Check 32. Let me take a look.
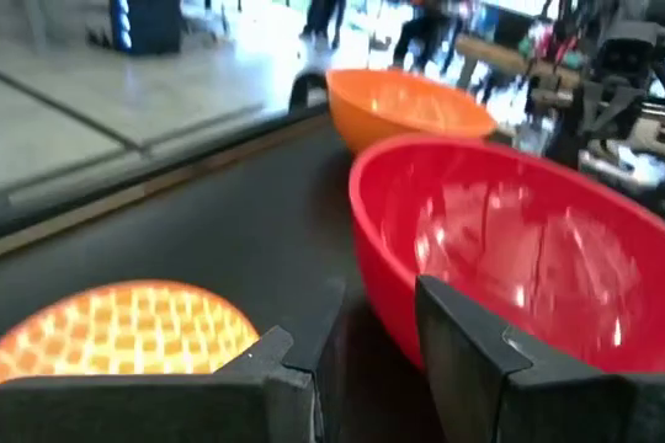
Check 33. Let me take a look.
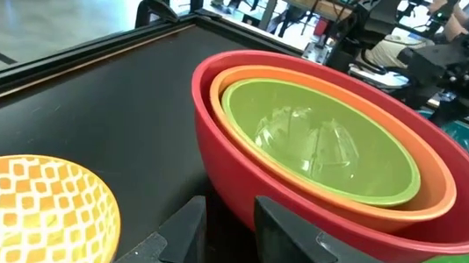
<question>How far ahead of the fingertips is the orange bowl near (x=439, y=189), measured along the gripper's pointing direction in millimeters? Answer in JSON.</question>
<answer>{"result_mm": 106}</answer>
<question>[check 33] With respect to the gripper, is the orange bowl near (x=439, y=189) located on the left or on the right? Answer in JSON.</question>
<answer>{"result": "right"}</answer>
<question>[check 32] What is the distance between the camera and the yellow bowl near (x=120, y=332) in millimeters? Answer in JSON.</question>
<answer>{"result_mm": 213}</answer>
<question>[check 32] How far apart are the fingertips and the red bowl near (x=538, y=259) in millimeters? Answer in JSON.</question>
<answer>{"result_mm": 264}</answer>
